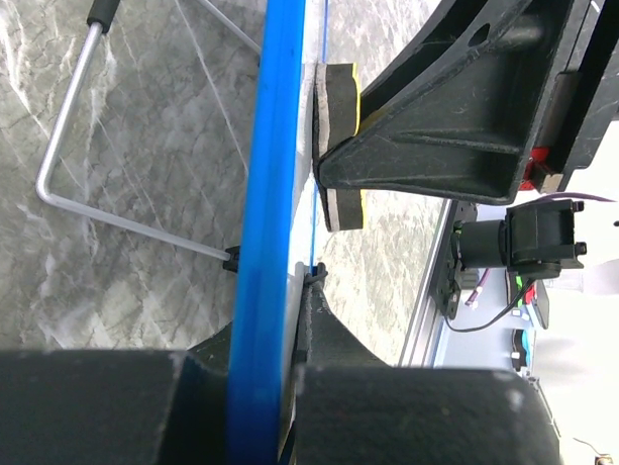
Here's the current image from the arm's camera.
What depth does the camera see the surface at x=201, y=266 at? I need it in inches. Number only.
9.2
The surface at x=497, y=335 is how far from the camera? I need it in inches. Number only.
26.7
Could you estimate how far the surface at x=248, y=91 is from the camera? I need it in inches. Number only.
10.8
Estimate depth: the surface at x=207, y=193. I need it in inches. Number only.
9.5
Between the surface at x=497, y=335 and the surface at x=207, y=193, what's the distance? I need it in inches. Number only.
24.3
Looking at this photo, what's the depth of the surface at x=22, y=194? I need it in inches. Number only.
6.6
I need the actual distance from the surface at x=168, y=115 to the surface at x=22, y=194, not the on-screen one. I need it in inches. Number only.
3.4
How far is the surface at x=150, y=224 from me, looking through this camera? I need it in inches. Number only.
8.3
